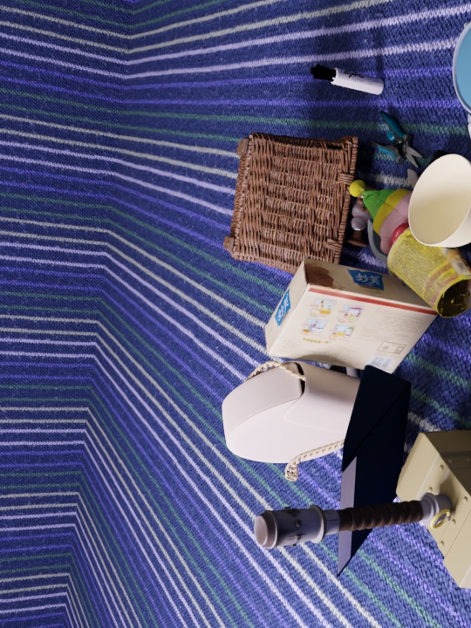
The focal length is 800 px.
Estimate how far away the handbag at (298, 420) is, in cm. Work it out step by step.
Edges: (221, 413), (352, 413)
Actual size across the line of sight ≈ 19.9 cm
Apparent size = 352 − 221 = 131 px
Depth = focal length × actual size / apparent size = 800 × 19.9 / 131 = 121.5 cm
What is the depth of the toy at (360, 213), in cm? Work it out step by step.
Edges: (359, 179), (358, 246)
Actual size across the line of sight ≈ 10.8 cm
Apparent size = √((359 − 358)² + (246 − 179)²) = 67 px
Depth = focal length × actual size / apparent size = 800 × 10.8 / 67 = 129.0 cm
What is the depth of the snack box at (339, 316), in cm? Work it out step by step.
Edges: (277, 304), (431, 324)
Actual size across the line of sight ≈ 22.1 cm
Apparent size = √((431 − 277)² + (324 − 304)²) = 155 px
Depth = focal length × actual size / apparent size = 800 × 22.1 / 155 = 114.1 cm
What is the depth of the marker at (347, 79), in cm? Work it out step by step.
Edges: (310, 69), (384, 89)
Actual size across the line of sight ≈ 12.1 cm
Apparent size = √((384 − 310)² + (89 − 69)²) = 77 px
Depth = focal length × actual size / apparent size = 800 × 12.1 / 77 = 125.7 cm
